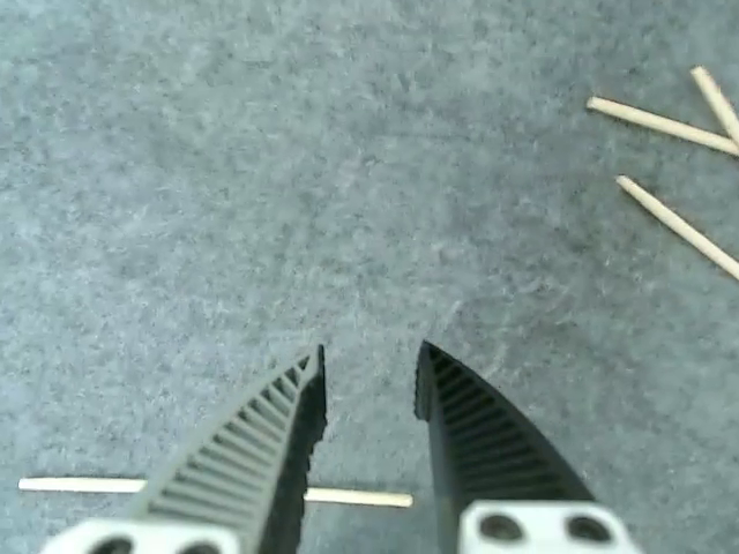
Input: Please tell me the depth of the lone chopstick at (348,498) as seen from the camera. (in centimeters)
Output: 26.3
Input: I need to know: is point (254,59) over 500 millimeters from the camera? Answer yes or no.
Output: no
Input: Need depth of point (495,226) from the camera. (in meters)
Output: 0.246
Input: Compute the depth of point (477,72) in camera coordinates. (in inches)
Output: 9.3
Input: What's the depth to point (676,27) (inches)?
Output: 9.3
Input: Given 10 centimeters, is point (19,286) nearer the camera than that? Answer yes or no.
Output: no
